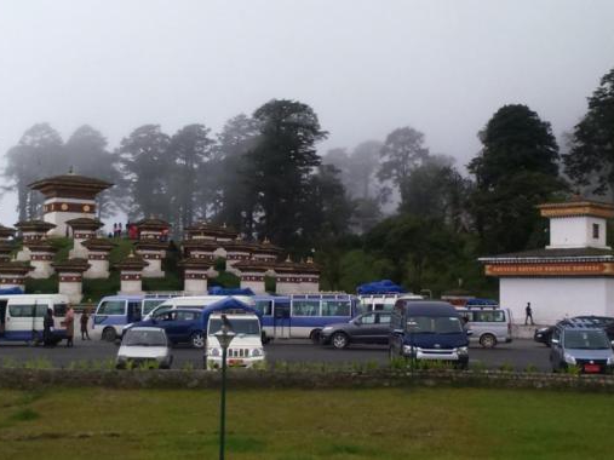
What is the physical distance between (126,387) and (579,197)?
1432 inches

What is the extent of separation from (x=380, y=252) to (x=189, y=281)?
61.0 feet

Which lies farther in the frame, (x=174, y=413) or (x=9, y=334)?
(x=9, y=334)

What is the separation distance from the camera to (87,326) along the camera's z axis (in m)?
46.7

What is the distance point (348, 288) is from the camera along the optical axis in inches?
2640

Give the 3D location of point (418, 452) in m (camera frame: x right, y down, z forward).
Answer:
(1.89, 3.79, 17.01)

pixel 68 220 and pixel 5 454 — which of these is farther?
pixel 68 220

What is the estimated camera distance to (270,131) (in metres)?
78.5

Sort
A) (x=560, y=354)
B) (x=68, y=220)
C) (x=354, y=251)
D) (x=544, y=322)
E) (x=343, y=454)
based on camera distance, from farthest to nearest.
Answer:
(x=354, y=251), (x=68, y=220), (x=544, y=322), (x=560, y=354), (x=343, y=454)

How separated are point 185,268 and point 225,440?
119ft

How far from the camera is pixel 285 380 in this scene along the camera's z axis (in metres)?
23.7

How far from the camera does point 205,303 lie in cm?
4021

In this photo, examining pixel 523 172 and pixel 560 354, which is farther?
pixel 523 172

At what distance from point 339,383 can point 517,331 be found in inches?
1049

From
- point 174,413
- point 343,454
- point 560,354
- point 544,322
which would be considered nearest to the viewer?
point 343,454

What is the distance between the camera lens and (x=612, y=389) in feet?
75.5

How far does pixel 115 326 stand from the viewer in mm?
42998

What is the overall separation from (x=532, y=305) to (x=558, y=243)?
14.1ft

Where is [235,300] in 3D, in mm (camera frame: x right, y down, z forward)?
(-2708, 2685, 37472)

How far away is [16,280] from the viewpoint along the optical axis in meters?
53.8

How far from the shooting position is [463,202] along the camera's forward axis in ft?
243

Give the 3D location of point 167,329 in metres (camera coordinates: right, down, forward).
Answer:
(-5.28, 3.79, 37.37)

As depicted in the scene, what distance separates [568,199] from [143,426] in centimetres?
4463
